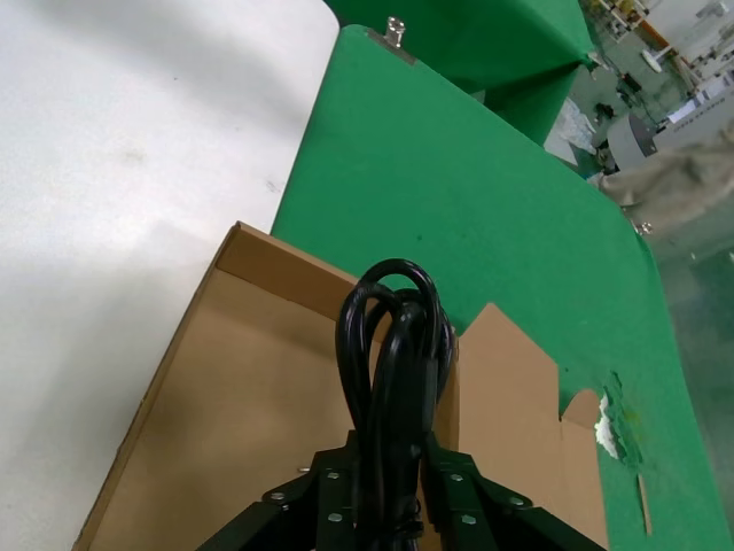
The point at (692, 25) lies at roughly 464 cm from the camera.
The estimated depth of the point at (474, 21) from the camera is 101 cm.
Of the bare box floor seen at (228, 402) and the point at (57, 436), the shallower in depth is the point at (57, 436).
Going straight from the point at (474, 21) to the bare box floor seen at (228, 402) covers 103 cm.
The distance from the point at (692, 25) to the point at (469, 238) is 589 cm.
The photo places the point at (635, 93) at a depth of 389 cm.
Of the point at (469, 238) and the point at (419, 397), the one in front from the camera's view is the point at (419, 397).
